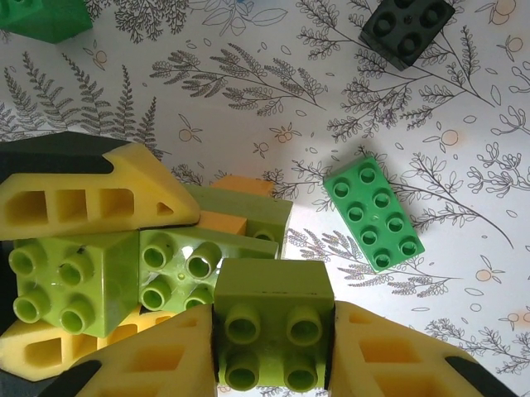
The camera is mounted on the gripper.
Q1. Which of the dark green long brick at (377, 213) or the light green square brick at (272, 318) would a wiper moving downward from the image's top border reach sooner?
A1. the dark green long brick

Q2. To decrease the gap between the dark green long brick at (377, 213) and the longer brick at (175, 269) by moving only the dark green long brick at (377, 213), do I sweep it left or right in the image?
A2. left

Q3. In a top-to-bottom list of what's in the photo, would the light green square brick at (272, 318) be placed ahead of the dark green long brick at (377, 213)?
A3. no

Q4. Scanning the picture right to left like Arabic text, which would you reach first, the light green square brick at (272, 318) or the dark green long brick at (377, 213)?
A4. the dark green long brick

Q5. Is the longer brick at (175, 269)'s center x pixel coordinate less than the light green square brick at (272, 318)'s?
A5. yes

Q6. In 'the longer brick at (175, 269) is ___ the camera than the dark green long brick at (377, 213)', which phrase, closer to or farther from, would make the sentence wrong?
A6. farther from

